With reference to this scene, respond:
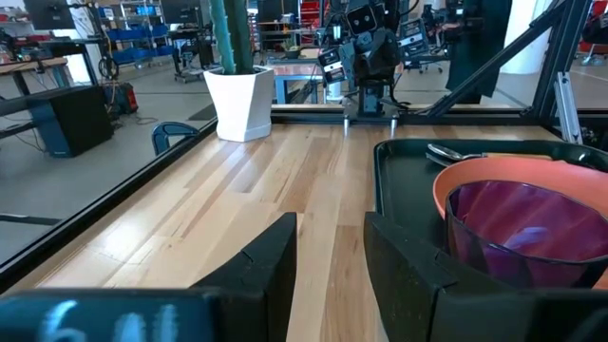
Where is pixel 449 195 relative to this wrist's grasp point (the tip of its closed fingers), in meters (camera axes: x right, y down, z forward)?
(0.085, -0.005, 0.094)

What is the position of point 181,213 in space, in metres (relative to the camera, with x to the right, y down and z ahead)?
(-0.171, 0.055, 0.423)

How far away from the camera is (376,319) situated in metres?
0.261

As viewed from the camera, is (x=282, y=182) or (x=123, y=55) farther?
(x=123, y=55)

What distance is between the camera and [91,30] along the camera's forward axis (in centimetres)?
365.7

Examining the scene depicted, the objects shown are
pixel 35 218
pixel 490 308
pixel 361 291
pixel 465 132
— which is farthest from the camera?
pixel 35 218

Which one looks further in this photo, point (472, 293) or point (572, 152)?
point (572, 152)

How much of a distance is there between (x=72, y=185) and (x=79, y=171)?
0.940ft

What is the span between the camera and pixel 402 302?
0.245 ft

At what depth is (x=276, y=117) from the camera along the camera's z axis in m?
0.769

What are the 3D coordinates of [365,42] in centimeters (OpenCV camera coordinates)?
(10.0, -22.2, 51.9)

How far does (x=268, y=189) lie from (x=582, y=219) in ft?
1.198

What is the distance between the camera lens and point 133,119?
4.030 metres

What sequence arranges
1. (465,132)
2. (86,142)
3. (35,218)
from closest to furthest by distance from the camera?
1. (465,132)
2. (35,218)
3. (86,142)

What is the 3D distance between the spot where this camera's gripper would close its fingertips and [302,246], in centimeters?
25.0

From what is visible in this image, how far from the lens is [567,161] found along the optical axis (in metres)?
0.503

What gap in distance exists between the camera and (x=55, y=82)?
11.367 ft

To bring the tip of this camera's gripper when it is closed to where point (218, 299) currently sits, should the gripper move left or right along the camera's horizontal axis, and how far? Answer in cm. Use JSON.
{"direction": "left", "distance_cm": 2.0}

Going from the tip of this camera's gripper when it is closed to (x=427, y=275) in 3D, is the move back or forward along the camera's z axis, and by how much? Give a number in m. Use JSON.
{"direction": "back", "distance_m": 0.046}

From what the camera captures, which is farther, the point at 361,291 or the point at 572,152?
the point at 572,152

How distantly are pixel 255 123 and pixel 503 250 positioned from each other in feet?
1.854

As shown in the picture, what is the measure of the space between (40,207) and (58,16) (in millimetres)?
2367

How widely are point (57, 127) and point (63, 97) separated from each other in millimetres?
288

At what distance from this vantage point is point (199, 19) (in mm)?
4618

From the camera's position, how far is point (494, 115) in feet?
2.289

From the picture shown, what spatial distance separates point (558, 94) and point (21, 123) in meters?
4.104

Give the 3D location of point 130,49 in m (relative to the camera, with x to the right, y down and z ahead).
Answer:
(-2.523, -1.778, 4.380)
